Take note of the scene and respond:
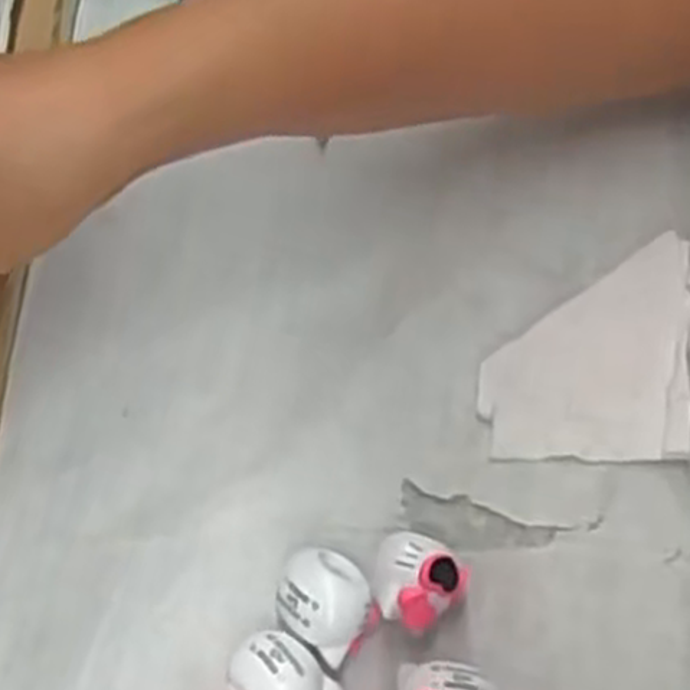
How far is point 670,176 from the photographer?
334 mm

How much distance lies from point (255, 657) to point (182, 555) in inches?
1.64

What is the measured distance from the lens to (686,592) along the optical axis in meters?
0.284

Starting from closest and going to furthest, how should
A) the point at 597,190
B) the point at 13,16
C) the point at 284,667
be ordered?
the point at 284,667
the point at 597,190
the point at 13,16

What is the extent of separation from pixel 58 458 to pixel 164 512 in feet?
0.118

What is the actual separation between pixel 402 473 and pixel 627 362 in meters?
0.069

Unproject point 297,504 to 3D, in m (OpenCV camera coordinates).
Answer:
(-0.012, 0.043, 0.306)

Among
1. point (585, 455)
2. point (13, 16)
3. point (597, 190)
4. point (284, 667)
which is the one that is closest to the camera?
point (284, 667)

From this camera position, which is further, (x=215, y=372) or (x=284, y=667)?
(x=215, y=372)

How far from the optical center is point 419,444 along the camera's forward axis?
30.9cm

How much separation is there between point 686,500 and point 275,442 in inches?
4.37

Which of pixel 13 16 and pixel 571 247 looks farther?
pixel 13 16

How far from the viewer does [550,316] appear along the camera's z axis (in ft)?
1.034

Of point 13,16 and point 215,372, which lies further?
point 13,16

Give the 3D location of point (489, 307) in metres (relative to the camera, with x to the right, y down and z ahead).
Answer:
(0.042, -0.011, 0.321)

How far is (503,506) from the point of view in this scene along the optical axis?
0.981 feet

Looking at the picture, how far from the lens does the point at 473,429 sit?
0.308 meters

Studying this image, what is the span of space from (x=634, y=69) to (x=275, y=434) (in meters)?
0.143

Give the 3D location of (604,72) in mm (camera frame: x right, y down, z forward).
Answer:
(72, -76, 304)

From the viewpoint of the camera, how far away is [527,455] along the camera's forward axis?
0.993ft

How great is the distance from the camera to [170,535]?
0.305m

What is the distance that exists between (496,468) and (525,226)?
0.249ft

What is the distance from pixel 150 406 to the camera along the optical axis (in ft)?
1.062
